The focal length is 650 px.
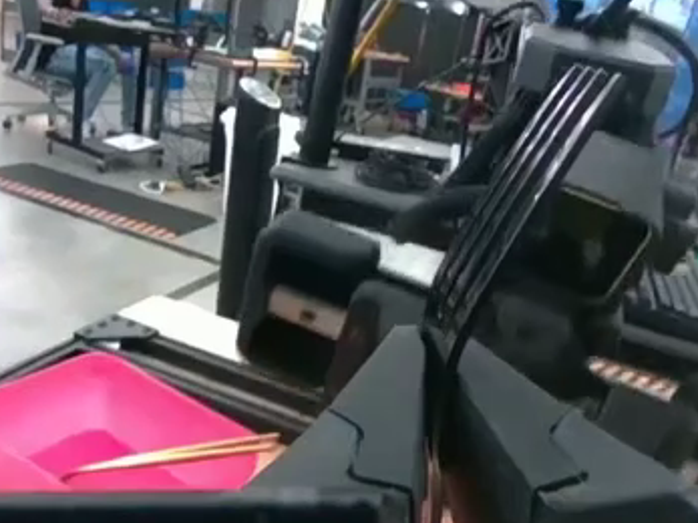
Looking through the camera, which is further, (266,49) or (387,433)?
(266,49)

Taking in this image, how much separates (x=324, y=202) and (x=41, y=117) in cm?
489.3

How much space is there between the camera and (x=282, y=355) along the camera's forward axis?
24.5cm

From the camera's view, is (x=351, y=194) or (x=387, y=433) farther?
(x=351, y=194)

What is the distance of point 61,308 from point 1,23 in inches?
177.16

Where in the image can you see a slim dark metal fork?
[519,178]

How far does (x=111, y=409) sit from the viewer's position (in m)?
0.555

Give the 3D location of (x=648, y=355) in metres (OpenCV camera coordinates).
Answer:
(0.375, 0.117, 0.804)

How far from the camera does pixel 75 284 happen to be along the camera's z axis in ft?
8.922

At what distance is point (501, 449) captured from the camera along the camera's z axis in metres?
0.068

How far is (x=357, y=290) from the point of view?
0.219m

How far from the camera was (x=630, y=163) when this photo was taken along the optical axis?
203mm

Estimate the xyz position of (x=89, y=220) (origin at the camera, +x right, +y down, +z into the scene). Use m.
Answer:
(-1.339, -0.216, 3.404)

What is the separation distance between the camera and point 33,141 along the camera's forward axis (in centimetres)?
453.8

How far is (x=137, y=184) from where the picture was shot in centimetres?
408.4

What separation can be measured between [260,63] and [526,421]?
15.861 ft

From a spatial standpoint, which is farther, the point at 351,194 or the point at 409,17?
the point at 409,17

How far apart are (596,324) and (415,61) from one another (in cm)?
494.5
